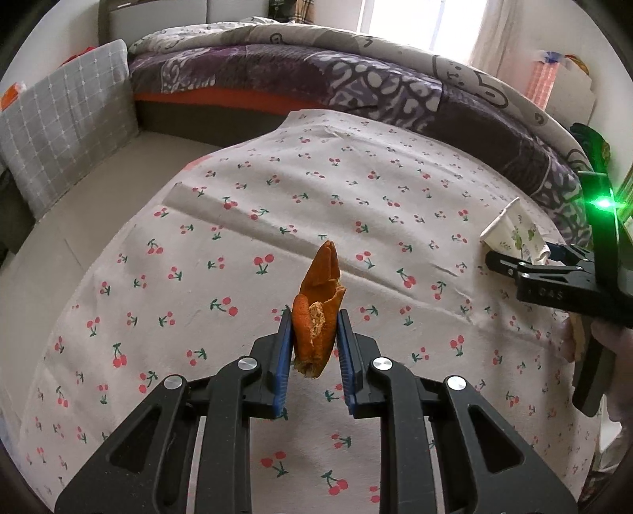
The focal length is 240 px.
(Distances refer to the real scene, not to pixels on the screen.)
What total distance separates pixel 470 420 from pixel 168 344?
0.158 meters

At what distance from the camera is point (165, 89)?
58.1 centimetres

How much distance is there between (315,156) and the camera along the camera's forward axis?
0.256m

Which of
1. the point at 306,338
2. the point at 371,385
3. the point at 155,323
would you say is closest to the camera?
the point at 371,385

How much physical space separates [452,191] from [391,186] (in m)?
0.081

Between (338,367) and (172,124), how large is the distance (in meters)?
1.032

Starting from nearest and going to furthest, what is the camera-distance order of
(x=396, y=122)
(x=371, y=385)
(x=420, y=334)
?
(x=371, y=385) < (x=420, y=334) < (x=396, y=122)

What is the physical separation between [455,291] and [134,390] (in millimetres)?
246

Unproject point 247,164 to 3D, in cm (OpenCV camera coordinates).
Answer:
(-7.1, -9.6, 23.0)

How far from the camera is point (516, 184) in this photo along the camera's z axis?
360 millimetres

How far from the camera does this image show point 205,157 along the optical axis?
27.0 cm

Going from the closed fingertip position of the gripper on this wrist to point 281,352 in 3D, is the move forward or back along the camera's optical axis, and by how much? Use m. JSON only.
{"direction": "back", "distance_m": 0.048}

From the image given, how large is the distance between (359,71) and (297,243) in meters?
0.435

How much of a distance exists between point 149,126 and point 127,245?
104.7 centimetres

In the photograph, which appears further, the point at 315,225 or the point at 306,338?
the point at 315,225

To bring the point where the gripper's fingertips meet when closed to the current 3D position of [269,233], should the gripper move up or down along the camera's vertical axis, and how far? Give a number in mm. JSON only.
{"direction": "up", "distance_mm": 54}

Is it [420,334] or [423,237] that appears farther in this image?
[423,237]

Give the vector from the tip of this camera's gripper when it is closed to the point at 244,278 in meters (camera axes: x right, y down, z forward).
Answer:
(-0.049, -0.021, 0.032)

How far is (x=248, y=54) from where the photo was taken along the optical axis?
441 mm

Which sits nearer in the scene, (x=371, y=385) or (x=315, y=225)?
(x=371, y=385)

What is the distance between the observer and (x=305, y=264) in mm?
175

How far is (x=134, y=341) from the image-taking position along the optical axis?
122 millimetres

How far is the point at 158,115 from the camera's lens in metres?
0.725

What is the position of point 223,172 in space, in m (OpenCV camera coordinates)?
(-0.094, -0.088, 0.225)

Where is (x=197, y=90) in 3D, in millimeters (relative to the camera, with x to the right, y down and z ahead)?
(-367, -516, 552)

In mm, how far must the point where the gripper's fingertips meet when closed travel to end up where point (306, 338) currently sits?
34

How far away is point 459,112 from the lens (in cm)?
34.5
